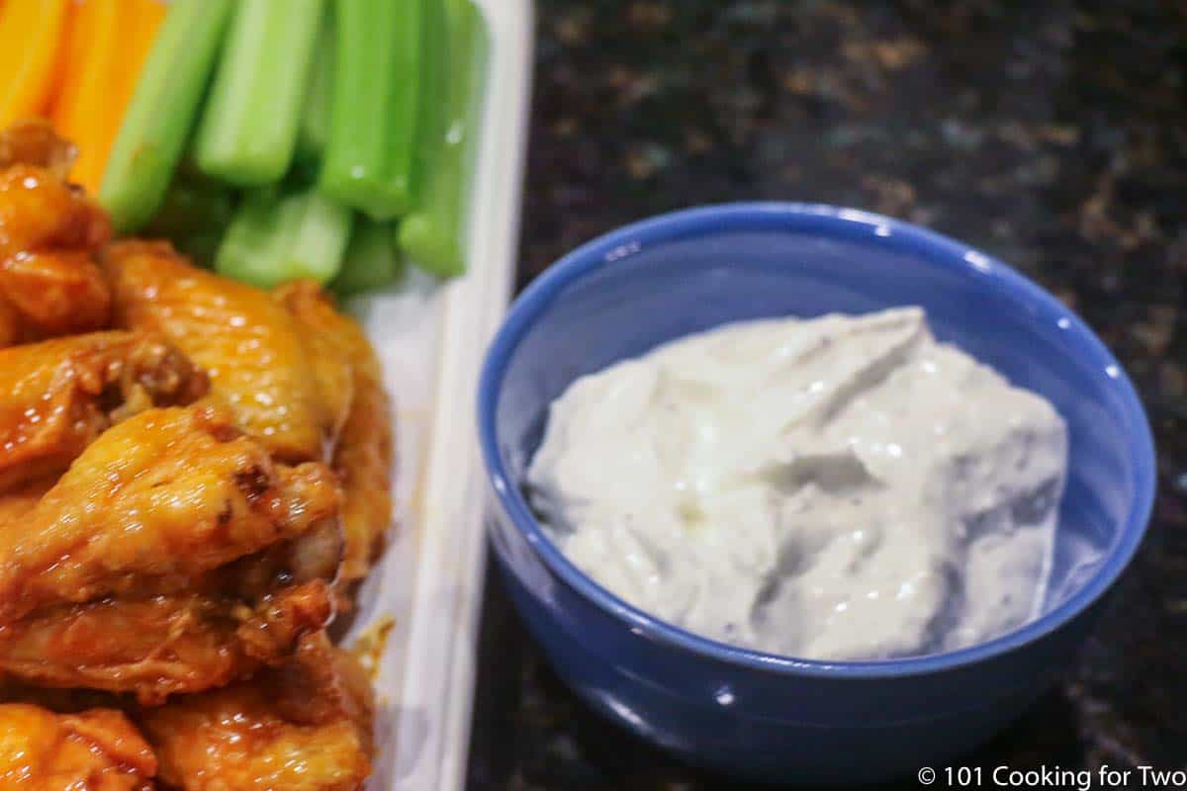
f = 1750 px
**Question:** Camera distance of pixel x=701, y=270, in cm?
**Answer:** 34.9

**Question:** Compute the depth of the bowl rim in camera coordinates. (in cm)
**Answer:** 34.4

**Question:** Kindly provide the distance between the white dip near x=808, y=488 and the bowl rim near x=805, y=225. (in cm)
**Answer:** 6.1

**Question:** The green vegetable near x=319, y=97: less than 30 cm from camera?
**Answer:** No

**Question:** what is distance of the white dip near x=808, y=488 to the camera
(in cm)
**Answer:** 30.9

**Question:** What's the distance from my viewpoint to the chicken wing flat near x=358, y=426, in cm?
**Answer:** 33.5

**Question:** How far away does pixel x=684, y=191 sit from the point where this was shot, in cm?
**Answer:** 44.4

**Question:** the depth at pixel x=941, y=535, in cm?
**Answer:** 30.2

